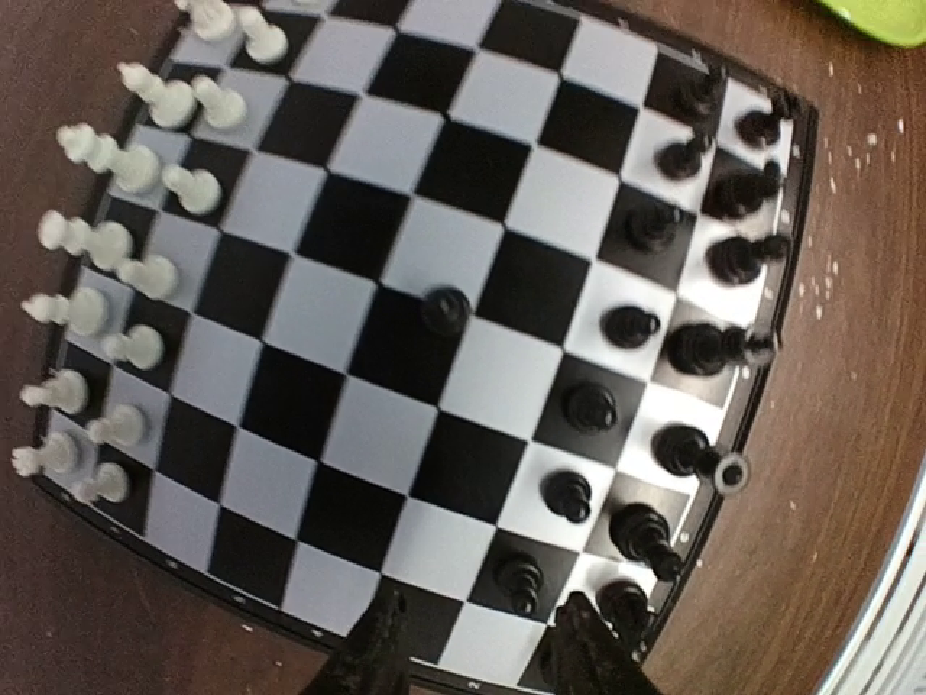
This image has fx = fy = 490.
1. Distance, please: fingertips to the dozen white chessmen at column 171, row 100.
About 20.1 centimetres
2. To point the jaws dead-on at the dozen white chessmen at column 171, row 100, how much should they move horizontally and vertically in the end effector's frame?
12.0 centimetres left; 11.9 centimetres up
